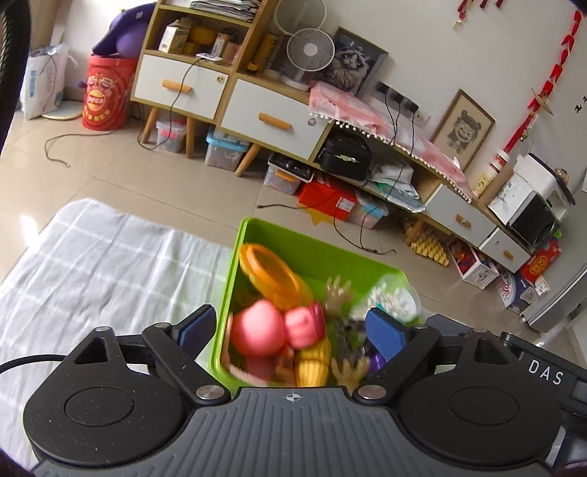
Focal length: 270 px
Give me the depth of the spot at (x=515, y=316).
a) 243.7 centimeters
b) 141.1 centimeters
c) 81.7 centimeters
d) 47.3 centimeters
b)
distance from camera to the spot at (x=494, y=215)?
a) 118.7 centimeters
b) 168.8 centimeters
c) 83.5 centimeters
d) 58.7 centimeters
a)
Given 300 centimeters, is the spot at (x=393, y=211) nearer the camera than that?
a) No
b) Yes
b)
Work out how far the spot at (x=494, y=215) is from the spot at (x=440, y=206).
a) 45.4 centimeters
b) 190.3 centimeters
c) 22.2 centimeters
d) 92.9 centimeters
a)
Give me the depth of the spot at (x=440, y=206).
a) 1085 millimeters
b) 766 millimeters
a)
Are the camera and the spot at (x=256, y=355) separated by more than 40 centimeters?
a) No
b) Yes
a)
